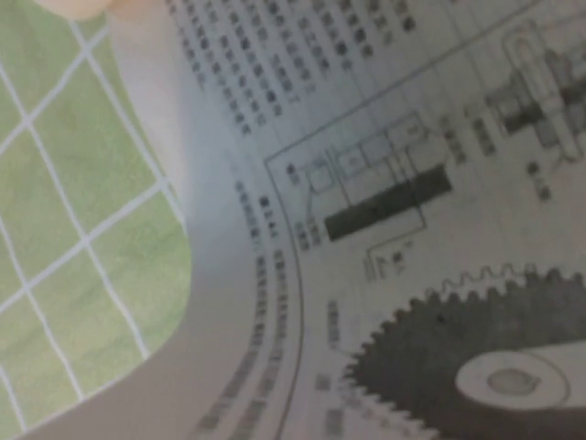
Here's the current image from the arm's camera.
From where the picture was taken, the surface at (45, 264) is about 21.7cm away.
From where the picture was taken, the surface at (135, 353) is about 20.1cm away.
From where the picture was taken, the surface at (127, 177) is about 18.9cm away.
